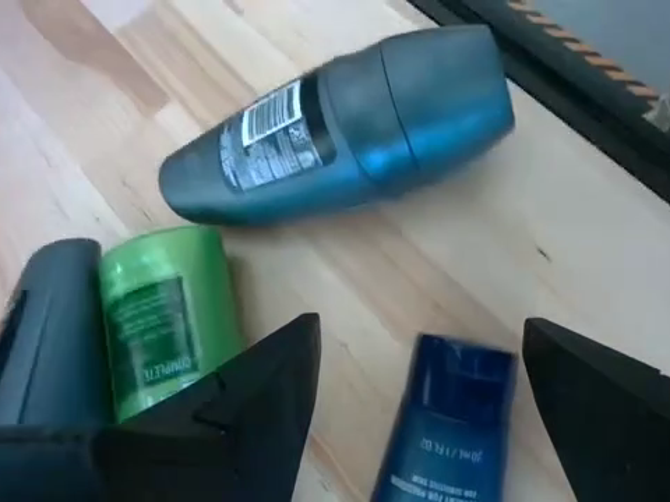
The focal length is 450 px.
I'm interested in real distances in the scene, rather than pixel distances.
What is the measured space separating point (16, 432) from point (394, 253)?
140 mm

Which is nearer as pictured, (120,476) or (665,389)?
(120,476)

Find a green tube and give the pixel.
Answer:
(161, 328)

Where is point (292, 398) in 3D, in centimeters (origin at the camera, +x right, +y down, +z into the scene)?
(-0.8, 2.7, 8.4)

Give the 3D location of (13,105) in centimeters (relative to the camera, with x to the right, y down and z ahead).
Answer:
(-15.2, -6.9, 23.1)

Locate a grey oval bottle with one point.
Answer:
(337,126)

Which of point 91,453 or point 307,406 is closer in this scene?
point 91,453

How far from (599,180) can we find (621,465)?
5.08 inches

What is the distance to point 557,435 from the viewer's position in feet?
0.282

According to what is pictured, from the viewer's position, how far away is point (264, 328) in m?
0.167

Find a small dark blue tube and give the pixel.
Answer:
(441, 427)

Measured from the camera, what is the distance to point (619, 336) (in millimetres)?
142

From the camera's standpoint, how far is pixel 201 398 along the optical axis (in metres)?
0.068

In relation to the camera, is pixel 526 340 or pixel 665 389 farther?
pixel 526 340

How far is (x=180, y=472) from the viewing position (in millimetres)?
49

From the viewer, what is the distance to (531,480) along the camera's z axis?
13.4 centimetres

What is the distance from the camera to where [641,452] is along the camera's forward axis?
0.061 meters

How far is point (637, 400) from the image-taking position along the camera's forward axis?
62 millimetres
